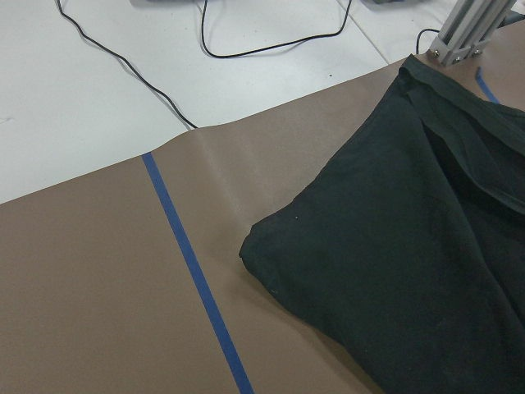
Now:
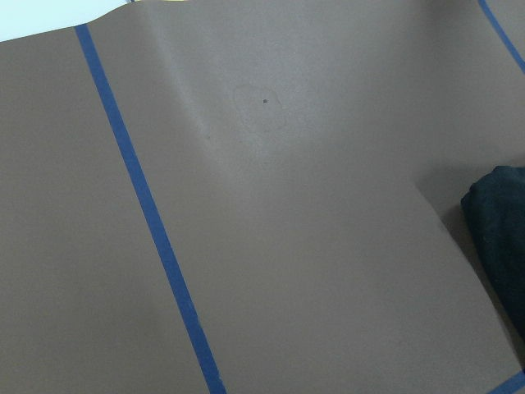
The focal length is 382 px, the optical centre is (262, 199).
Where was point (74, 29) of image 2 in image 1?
[141, 157]
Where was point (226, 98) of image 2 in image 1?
[267, 203]
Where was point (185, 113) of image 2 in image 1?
[234, 219]
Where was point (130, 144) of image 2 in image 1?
[190, 250]
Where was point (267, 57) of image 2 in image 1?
[299, 163]
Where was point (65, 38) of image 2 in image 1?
[133, 165]
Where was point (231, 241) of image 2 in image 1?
[280, 332]
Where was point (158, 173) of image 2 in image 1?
[214, 274]
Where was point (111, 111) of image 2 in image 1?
[173, 223]
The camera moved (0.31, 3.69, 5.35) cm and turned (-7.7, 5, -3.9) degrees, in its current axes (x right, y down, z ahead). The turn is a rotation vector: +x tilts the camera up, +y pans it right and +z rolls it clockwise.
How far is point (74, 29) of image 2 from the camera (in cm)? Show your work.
Match in image 1: (141, 157)
Lens distortion: small
Corrected for the turn = (141, 157) rotated by (7.7, -5, 3.9) degrees = (105, 92)
Parallax in y = 92 − 29 = 63 px
Pixels from centre = 92 − 199 = -107 px
Depth = (focal length × move down − pixels from centre × move ahead) / parallax = (382 × 3.69 − (-107) × 5.35) / 63 = (1409.58 − (-572.45)) / 63 = 1982.03 / 63 = 31.5 cm
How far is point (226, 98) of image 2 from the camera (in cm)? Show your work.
Match in image 1: (267, 203)
Lens distortion: small
Corrected for the turn = (267, 203) rotated by (7.7, -5, 3.9) degrees = (235, 151)
Parallax in y = 151 − 98 = 53 px
Pixels from centre = 151 − 199 = -48 px
Depth = (focal length × move down − pixels from centre × move ahead) / parallax = (382 × 3.69 − (-48) × 5.35) / 53 = (1409.58 − (-256.8)) / 53 = 1666.38 / 53 = 31.4 cm
